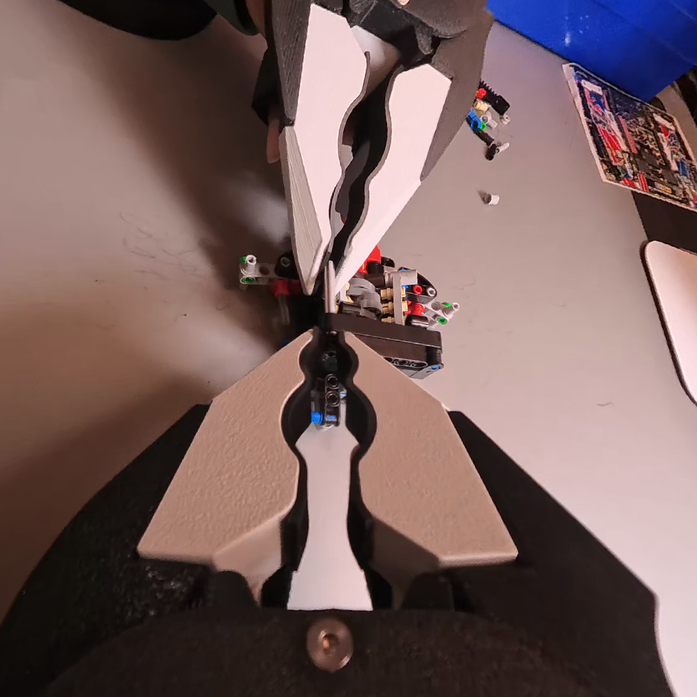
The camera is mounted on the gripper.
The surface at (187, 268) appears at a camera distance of nineteen centimetres.
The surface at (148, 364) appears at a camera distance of seventeen centimetres.
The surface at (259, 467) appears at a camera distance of eight centimetres.
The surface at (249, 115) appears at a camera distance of twenty-five centimetres.
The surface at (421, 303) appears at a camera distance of twenty-one centimetres.
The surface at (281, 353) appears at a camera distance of twelve centimetres.
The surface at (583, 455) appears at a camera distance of twenty-five centimetres.
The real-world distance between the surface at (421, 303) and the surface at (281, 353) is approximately eleven centimetres.
